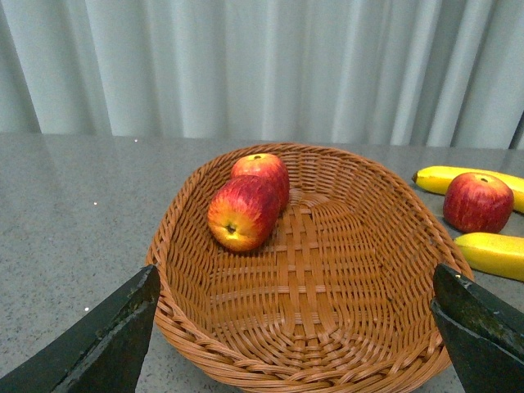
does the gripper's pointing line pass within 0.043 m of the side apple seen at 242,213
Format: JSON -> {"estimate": false}
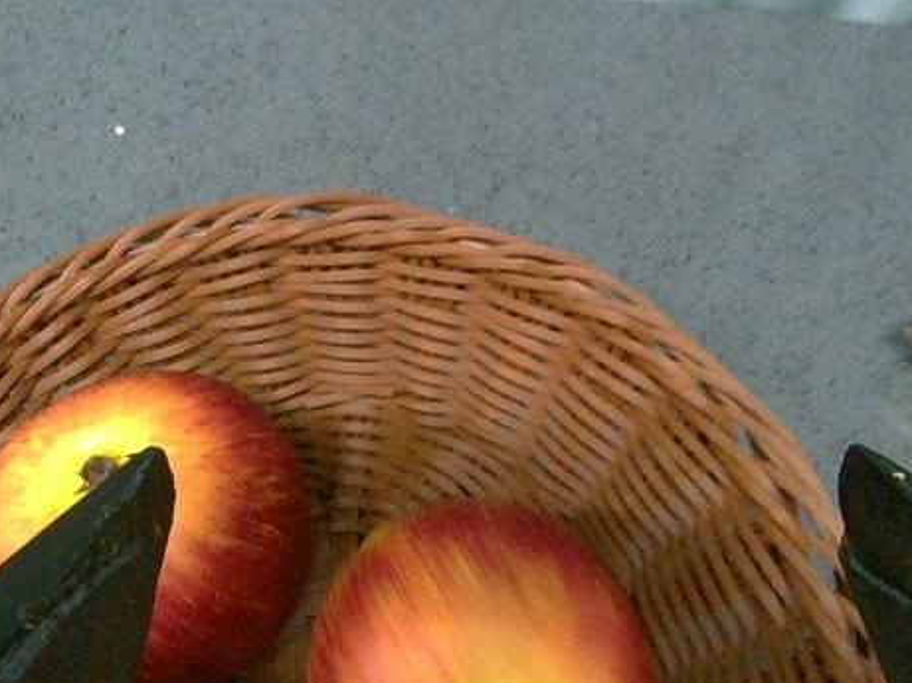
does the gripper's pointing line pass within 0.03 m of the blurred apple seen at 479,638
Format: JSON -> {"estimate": false}
